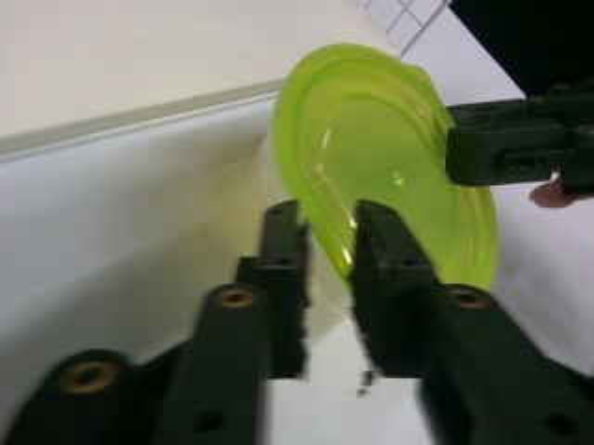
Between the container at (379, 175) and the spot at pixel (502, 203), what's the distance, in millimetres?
Looks like 186 mm.

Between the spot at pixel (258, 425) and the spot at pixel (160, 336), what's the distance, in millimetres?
Looks like 101 mm.

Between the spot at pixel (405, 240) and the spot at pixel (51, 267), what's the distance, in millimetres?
Looks like 114 mm.

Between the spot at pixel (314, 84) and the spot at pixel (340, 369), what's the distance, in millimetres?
Looks like 114 mm.

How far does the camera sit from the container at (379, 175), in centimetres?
The container at (379, 175) sits about 15.8 cm away.

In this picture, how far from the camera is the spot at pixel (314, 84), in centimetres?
Somewhere near 14.4 cm.

